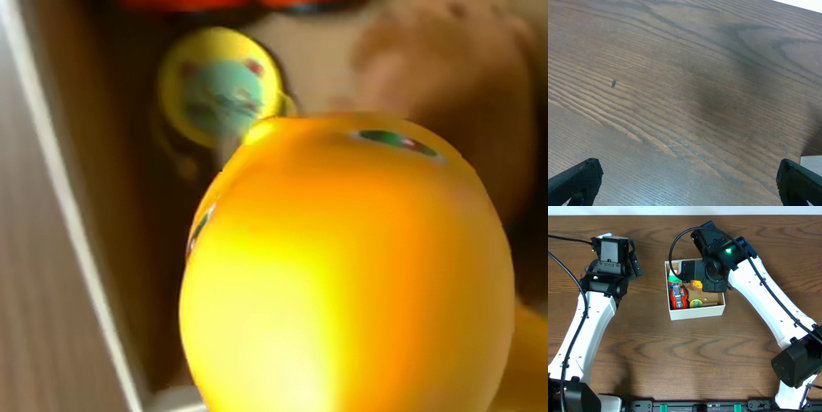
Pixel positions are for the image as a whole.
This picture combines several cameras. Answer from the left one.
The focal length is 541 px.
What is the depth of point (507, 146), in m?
0.210
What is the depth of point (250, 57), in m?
0.233
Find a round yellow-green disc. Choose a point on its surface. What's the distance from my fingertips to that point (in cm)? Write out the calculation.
Where the fingertips would meet: at (348, 401), depth ≈ 9.5 cm
Round yellow-green disc: at (220, 85), depth ≈ 23.5 cm
Ahead = object depth - fingertip depth = 23.5 - 9.5 = 14.0 cm
Right of the fingertips ≈ -5.7 cm
Down from the fingertips ≈ -8.6 cm
Distance = √(ahead² + right² + down²) = √(14.0² + (-5.7)² + (-8.6)²) = 17.4 cm
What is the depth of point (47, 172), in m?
0.238
